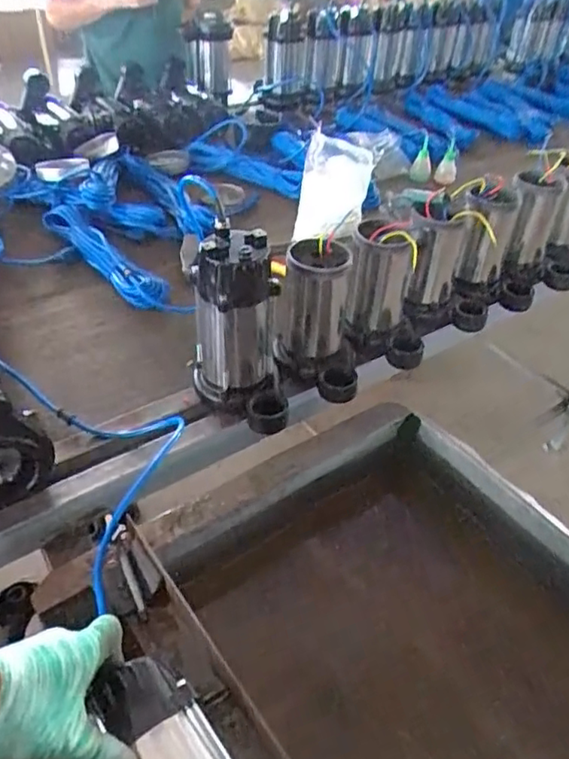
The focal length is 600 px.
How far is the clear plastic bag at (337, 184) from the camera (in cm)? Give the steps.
Edges: (389, 131), (292, 243)
Real size ~ 28.8 cm
Apparent size = sqrt((389 - 292)**2 + (243 - 131)**2) = 148 px
Depth = focal length * real size / apparent size = 600 * 28.8 / 148 = 116.8 cm
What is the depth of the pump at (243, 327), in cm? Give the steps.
Edges: (242, 230), (254, 431)
Real size ~ 26.3 cm
Apparent size = sqrt((254 - 242)**2 + (431 - 230)**2) = 201 px
Depth = focal length * real size / apparent size = 600 * 26.3 / 201 = 78.5 cm
